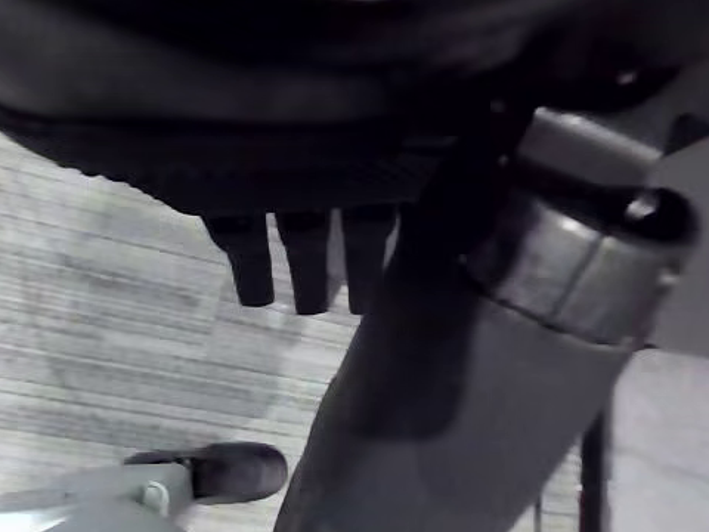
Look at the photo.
Let me know how far beyond point (135, 160) point (669, 176) sits along the viewing direction.
18.3 centimetres
I'm checking: point (67, 210) further than 42 centimetres from the camera?
yes
What's the camera depth reading for point (96, 278)?
64.0 centimetres
Who's farther from the camera here, point (59, 330) or point (522, 328)?
point (59, 330)
Find the distance between point (167, 141) and the camera.
6.4 centimetres
Point (96, 278) is how far from point (59, 330)?
8.3 centimetres
